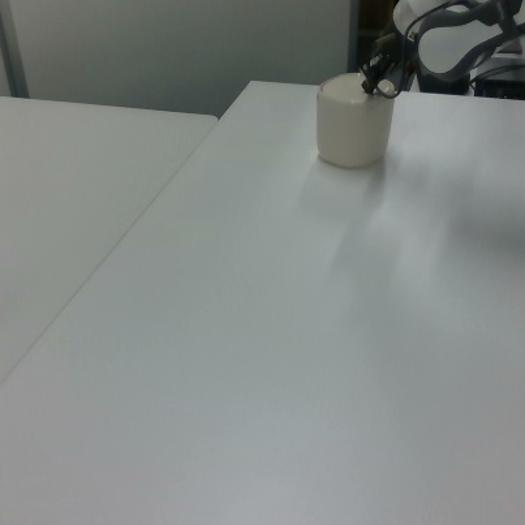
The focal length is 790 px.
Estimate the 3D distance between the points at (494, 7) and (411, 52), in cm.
25.9
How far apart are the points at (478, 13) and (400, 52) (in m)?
0.244
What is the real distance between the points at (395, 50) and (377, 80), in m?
0.100
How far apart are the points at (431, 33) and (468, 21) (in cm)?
5.8
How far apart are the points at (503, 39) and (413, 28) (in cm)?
21.3
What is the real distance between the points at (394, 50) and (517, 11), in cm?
29.9
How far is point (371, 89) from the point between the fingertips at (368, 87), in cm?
1.8
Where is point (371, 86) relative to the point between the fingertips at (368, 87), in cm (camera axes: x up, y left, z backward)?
-0.3, -0.3, 2.1
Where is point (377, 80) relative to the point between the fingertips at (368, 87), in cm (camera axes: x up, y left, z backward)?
0.1, -0.6, 5.1
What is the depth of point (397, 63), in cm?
139.7
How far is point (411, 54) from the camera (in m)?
1.331
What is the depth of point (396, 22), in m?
1.293
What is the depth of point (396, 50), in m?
1.331
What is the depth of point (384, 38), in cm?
134.1
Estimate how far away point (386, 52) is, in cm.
134.8
